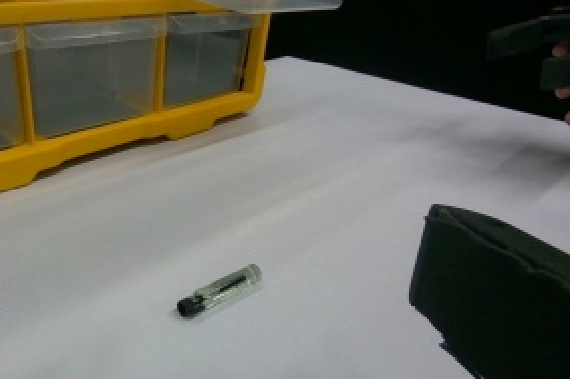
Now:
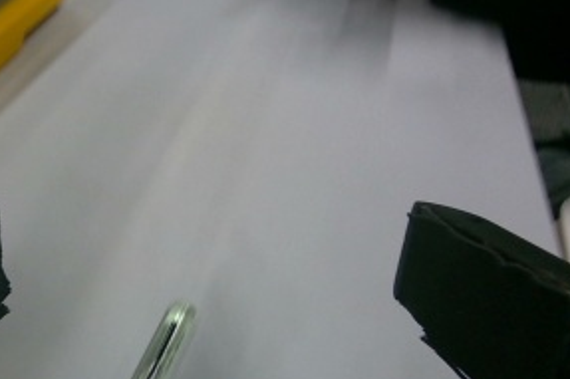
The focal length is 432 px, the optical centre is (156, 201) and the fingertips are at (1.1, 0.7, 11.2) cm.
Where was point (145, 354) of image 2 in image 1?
[214, 284]
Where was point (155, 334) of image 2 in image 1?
[228, 276]
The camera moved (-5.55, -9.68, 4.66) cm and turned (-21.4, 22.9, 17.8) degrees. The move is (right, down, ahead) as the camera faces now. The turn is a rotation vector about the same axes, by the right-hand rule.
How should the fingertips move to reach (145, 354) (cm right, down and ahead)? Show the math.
Same point in image 1: (214, 284)
Lens distortion: small
With the camera's turn undone = (214, 284) rotated by (21.4, -22.9, -17.8) degrees = (36, 127)
Parallax in y = 127 − 354 = -227 px
Pixels from centre = 127 − 201 = -74 px
Depth = (focal length × move down − pixels from centre × move ahead) / parallax = (432 × (-9.68) − (-74) × 4.66) / (-227) = (-4181.76 − (-344.84)) / (-227) = -3836.92 / (-227) = 16.9 cm
Right of the camera = (x − centre x) × depth / focal length = (145 − 156) × 16.9 / 432 = -0.4 cm
Down from the camera = (y − centre y) × depth / focal length = (354 − 201) × 16.9 / 432 = 6.0 cm
From the fingertips = (right, down, depth) − fingertips = (-0.4, 6.0, 16.9) − (1.1, 0.7, 11.2) = (-1.5, 5.3, 5.7) cm
Between the fingers? no
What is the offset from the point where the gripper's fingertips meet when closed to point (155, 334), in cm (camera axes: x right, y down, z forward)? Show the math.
Same point in image 1: (228, 276)
Lens distortion: small
With the camera's turn undone = (228, 276) rotated by (21.4, -22.9, -17.8) degrees = (47, 115)
Parallax in y = 115 − 334 = -219 px
Pixels from centre = 115 − 201 = -86 px
Depth = (focal length × move down − pixels from centre × move ahead) / parallax = (432 × (-9.68) − (-86) × 4.66) / (-219) = (-4181.76 − (-400.76)) / (-219) = -3781 / (-219) = 17.3 cm
Right of the camera = (x − centre x) × depth / focal length = (155 − 156) × 17.3 / 432 = 0.0 cm
Down from the camera = (y − centre y) × depth / focal length = (334 − 201) × 17.3 / 432 = 5.3 cm
From the fingertips = (right, down, depth) − fingertips = (0.0, 5.3, 17.3) − (1.1, 0.7, 11.2) = (-1.1, 4.6, 6.1) cm
Between the fingers? no
